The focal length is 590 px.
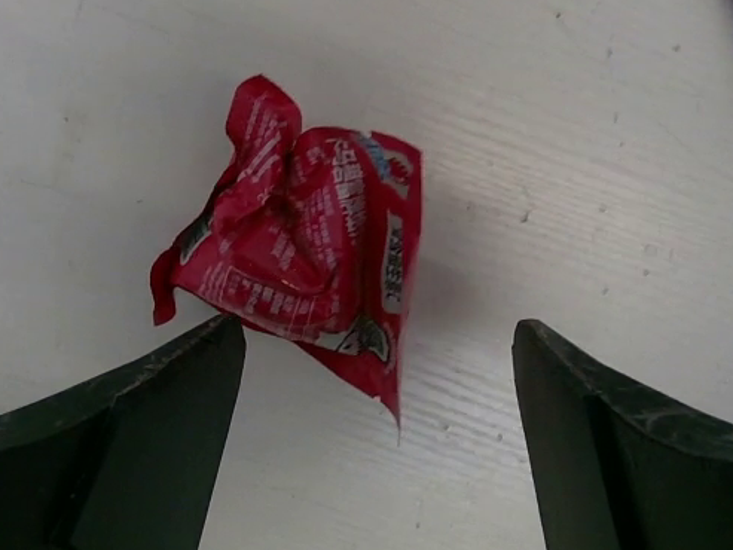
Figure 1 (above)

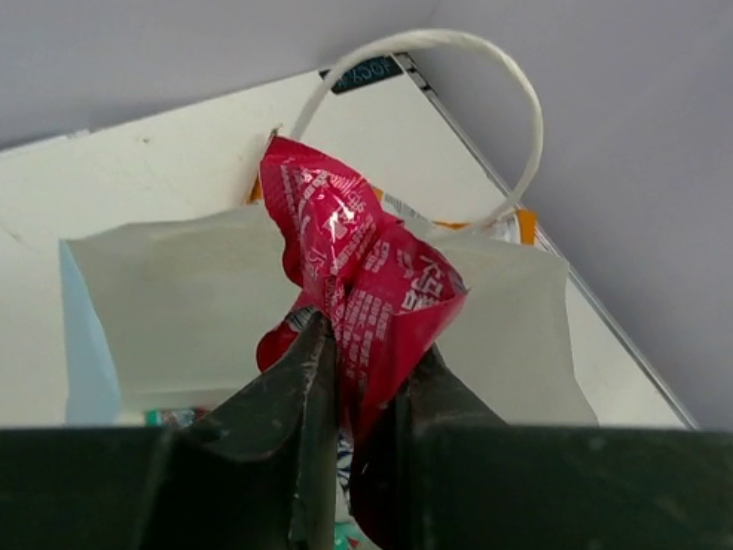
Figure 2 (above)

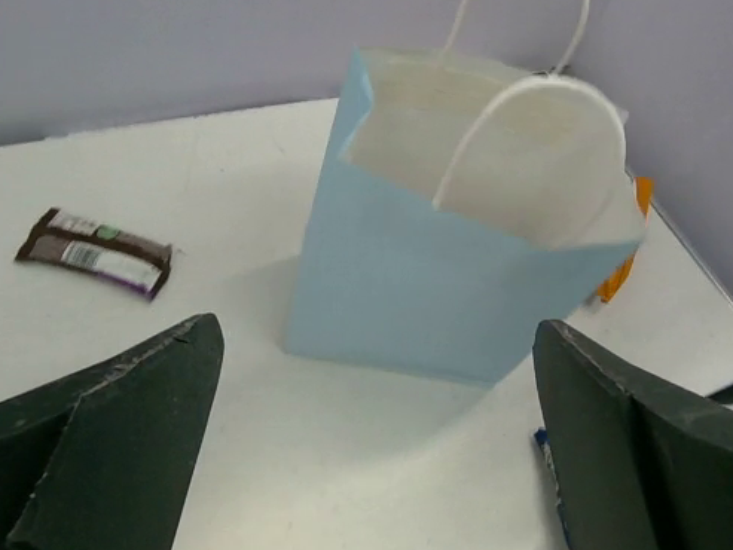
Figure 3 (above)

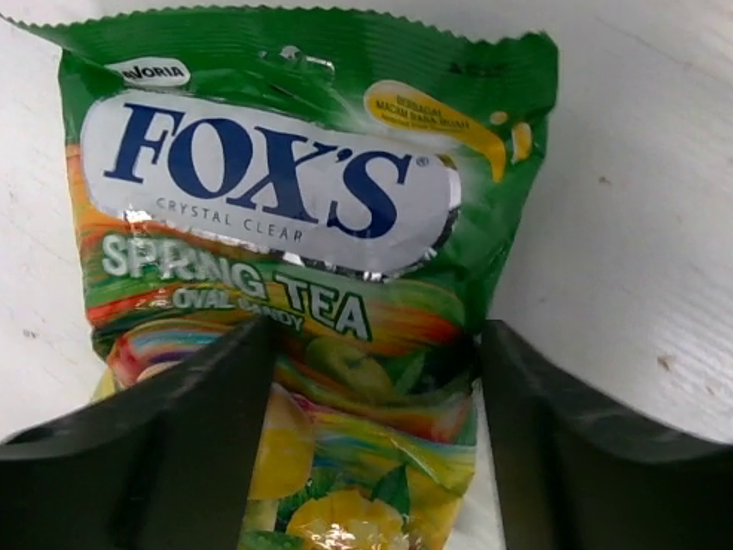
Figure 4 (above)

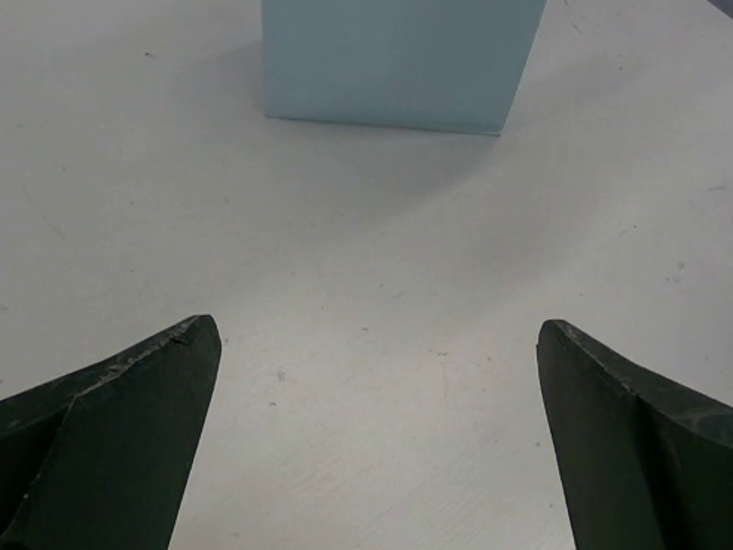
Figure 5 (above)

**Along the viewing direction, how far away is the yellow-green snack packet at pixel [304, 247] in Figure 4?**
134 mm.

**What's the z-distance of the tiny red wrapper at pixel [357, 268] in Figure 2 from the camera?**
123 mm.

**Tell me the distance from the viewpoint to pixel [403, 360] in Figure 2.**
101 mm.

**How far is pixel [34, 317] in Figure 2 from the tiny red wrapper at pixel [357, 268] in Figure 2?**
376 mm.

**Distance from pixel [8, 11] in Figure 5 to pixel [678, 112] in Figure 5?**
640 mm.

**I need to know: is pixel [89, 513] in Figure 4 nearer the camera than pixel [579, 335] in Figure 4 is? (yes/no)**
Yes.

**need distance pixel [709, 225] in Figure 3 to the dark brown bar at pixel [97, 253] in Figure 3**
727 mm.

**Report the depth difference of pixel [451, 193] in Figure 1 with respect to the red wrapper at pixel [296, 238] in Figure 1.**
32 mm.

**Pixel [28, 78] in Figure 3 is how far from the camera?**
562 mm.

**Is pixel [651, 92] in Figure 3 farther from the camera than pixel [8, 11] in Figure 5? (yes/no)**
Yes.

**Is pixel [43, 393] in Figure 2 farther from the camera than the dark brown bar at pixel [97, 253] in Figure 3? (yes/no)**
No.

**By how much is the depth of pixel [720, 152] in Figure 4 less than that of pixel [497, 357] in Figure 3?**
398 mm.

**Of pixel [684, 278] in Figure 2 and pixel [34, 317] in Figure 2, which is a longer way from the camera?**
Pixel [684, 278] in Figure 2.

